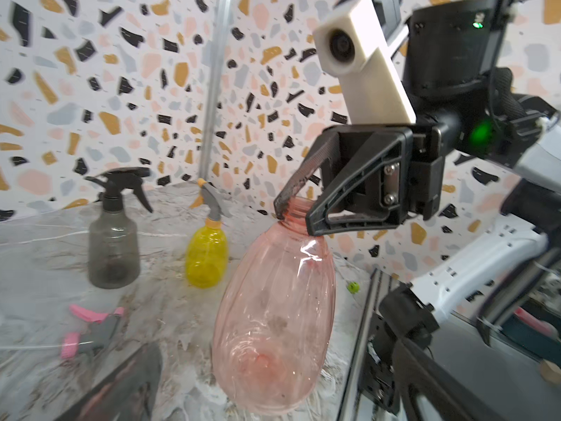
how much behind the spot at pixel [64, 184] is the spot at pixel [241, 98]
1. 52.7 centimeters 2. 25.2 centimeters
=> 2
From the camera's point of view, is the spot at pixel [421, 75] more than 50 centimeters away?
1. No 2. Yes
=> 1
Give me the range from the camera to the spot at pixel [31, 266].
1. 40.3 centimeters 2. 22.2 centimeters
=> 1
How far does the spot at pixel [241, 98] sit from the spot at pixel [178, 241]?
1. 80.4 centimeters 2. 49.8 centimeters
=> 2
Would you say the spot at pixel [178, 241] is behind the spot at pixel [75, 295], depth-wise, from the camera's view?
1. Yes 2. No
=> 1
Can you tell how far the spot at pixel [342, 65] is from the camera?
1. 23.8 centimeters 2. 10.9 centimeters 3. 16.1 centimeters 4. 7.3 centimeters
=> 3
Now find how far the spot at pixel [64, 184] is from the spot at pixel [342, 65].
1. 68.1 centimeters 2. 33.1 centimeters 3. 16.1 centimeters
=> 1
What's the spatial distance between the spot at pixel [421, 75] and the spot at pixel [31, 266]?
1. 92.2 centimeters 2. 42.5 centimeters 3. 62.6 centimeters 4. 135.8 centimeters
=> 3
